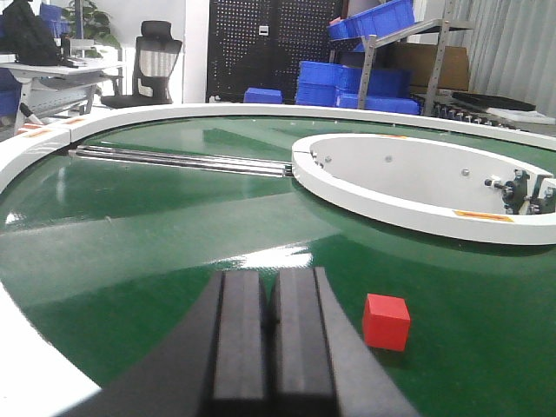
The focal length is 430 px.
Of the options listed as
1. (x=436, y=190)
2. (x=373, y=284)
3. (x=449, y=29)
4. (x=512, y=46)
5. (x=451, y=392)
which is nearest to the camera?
(x=451, y=392)

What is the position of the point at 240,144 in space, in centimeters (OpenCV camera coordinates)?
(-7.4, -12.1, 112.8)

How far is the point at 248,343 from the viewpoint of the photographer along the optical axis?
0.086 m

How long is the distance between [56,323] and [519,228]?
0.606m

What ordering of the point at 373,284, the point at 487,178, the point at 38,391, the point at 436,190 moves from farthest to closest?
the point at 436,190
the point at 487,178
the point at 373,284
the point at 38,391

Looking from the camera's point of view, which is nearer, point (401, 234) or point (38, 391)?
point (38, 391)

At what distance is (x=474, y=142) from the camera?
1504 mm

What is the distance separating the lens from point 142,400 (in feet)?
0.235

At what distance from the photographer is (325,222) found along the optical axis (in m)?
0.665

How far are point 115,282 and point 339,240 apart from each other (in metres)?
0.305

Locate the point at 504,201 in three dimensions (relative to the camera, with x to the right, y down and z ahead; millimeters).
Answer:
(549, 26, 1009)

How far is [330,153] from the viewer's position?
1.136 metres

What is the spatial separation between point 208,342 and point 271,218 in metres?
0.578

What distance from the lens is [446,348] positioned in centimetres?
40.0

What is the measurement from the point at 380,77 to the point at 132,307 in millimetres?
3055

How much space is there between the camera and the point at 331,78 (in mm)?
3540

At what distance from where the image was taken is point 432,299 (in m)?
0.482

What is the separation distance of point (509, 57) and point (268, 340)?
3909mm

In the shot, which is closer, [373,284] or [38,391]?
[38,391]

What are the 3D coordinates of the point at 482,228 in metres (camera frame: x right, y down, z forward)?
(0.310, 0.055, 0.627)

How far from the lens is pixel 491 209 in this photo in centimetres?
104.7

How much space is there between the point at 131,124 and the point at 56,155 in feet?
1.209

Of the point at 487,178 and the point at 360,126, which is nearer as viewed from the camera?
the point at 487,178
